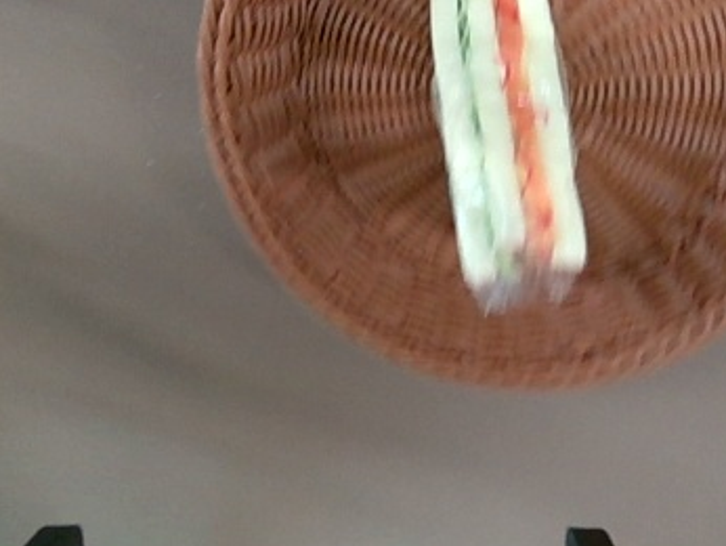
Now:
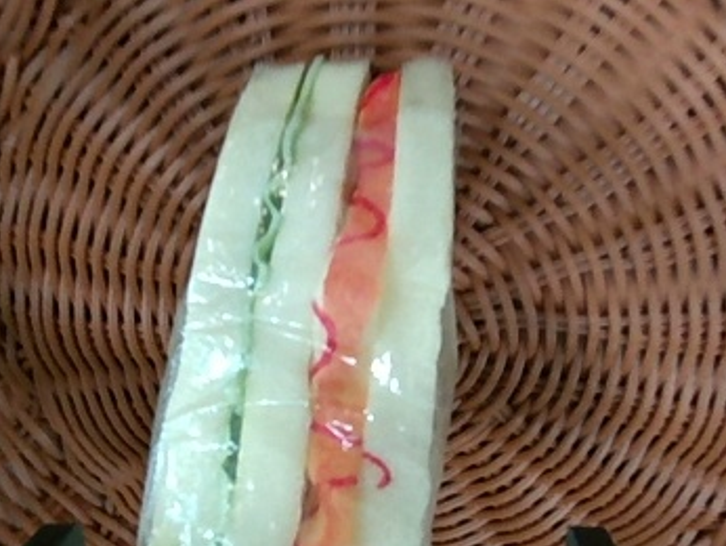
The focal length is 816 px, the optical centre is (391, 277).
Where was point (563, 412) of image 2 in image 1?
[632, 111]
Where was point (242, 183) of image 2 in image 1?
[445, 17]
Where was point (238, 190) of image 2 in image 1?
[443, 21]
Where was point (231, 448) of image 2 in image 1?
[476, 123]
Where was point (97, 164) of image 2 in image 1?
[356, 44]
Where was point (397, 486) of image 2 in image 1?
[552, 122]
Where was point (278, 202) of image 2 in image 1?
[464, 21]
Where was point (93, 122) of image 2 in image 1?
[350, 22]
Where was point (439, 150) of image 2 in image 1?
out of view
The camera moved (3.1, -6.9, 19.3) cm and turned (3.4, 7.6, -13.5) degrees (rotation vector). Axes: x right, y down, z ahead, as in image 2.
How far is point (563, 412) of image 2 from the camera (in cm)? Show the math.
Match in image 1: (632, 111)
Lens distortion: small
Without the rotation = (632, 111) rotated by (-3.4, -7.6, 13.5) degrees = (542, 211)
Parallax in y = 211 − 412 = -201 px
Pixels from centre = 211 − 277 = -66 px
Depth = (focal length × move down − pixels from centre × move ahead) / parallax = (816 × (-6.9) − (-66) × 19.3) / (-201) = (-5630.4 − (-1273.8)) / (-201) = -4356.6 / (-201) = 21.7 cm
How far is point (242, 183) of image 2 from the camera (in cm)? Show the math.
Match in image 1: (445, 17)
Lens distortion: small
Without the rotation = (445, 17) rotated by (-3.4, -7.6, 13.5) degrees = (390, 77)
Parallax in x = 390 − 242 = 148 px
Pixels from centre = 390 − 391 = -1 px
Depth = (focal length × move right − pixels from centre × move ahead) / parallax = (816 × 3.1 − (-1) × 19.3) / 148 = (2529.6 − (-19.3)) / 148 = 2548.9 / 148 = 17.2 cm
